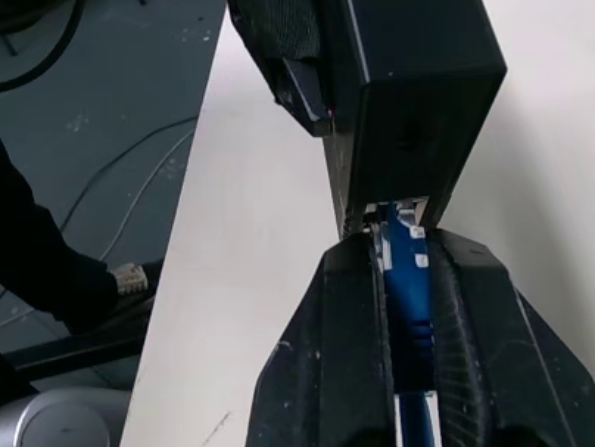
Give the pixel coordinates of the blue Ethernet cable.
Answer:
(407, 303)

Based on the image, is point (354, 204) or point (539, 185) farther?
point (539, 185)

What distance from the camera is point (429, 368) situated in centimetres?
8.5

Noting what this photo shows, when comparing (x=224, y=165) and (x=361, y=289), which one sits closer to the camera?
(x=361, y=289)

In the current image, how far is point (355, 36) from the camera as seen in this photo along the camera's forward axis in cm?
7.7

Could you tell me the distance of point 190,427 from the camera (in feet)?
0.780

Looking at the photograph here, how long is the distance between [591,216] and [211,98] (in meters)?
0.230

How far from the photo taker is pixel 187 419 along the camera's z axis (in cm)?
24.0

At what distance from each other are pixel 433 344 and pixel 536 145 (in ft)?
0.719

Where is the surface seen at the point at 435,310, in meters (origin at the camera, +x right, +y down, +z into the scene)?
(0.019, 0.012, 0.080)

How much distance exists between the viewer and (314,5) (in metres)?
0.098

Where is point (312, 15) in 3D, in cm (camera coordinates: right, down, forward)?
(0.3, -3.5, 9.7)

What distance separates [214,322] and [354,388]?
0.684 ft

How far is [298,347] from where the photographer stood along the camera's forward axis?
70 millimetres

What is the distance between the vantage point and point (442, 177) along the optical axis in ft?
0.303

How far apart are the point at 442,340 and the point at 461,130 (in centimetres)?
3.0

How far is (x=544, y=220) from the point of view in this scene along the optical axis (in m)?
0.245

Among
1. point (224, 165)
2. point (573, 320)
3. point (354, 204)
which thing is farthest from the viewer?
point (224, 165)
